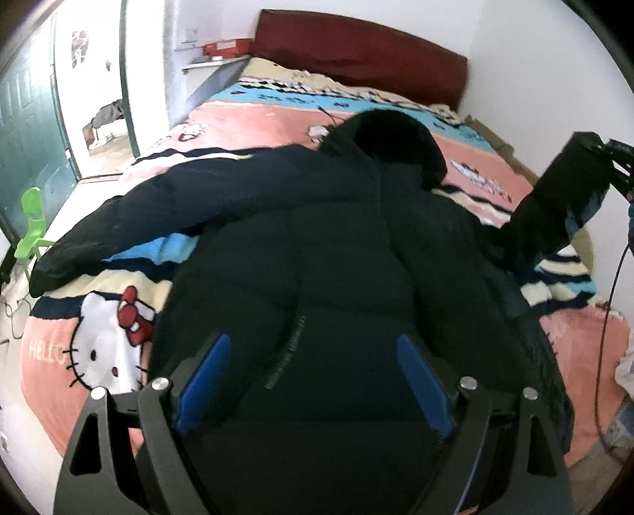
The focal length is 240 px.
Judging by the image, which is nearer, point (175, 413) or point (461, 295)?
point (175, 413)

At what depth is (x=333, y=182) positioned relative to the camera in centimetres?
39.8

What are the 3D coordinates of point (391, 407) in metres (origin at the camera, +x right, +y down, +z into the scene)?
(0.060, 0.108, 0.156)

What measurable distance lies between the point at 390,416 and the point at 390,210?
1.135 ft

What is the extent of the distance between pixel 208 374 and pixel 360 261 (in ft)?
0.749

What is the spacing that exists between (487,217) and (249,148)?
62.4cm

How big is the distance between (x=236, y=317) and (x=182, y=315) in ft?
0.192

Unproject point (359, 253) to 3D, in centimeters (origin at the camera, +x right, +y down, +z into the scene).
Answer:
(5.7, -1.5, 29.8)

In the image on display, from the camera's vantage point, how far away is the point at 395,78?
1.179m

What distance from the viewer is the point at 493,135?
3.256ft

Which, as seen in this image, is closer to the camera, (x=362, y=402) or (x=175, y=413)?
(x=175, y=413)

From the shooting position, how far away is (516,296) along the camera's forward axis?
293 millimetres

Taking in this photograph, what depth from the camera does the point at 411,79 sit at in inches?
45.98

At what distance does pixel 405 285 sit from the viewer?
267 millimetres

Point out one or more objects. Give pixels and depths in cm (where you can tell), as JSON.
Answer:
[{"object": "green door", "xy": [28, 119]}, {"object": "large black hooded puffer jacket", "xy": [337, 245], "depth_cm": 30.1}, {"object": "dark red headboard", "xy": [357, 51]}, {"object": "green plastic chair", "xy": [31, 221]}, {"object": "sleeve", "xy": [554, 206]}]

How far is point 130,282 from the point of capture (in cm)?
24.1

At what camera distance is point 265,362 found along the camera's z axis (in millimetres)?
182

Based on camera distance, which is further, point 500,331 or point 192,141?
point 192,141
